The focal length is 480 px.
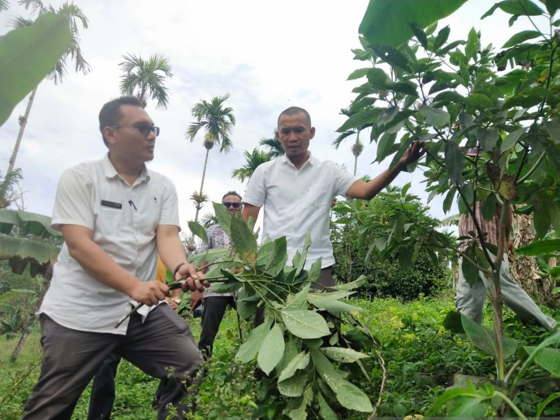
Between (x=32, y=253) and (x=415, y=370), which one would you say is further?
(x=32, y=253)

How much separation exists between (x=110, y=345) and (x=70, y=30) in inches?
51.0

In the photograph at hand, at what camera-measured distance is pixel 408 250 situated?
250 centimetres

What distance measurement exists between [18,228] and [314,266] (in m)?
4.78

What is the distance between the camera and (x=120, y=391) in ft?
13.3

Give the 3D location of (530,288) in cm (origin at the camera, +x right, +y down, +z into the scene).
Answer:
(333, 104, 644)

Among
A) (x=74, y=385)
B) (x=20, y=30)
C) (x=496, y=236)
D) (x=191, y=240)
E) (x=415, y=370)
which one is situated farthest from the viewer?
(x=191, y=240)

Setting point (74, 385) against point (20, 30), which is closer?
point (20, 30)

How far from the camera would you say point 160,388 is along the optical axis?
221cm

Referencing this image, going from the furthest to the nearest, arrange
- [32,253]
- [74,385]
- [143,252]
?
[32,253] > [143,252] > [74,385]

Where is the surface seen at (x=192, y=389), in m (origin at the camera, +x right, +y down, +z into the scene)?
(-0.34, 0.70, 1.86)

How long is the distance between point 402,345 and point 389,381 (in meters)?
0.76

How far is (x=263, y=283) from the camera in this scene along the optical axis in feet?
5.91

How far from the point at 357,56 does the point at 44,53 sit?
122cm

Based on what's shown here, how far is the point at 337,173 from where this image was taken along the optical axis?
303 cm

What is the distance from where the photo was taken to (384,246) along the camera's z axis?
94.6 inches

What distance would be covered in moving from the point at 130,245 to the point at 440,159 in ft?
4.72

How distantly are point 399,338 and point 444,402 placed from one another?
91.5 inches

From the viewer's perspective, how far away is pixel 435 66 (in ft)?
6.18

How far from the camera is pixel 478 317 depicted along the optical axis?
11.1ft

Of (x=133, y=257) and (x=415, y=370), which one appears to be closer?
(x=133, y=257)

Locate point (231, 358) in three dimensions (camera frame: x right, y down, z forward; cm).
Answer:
(-27, 82, 266)

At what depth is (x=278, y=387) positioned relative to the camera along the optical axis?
156 cm
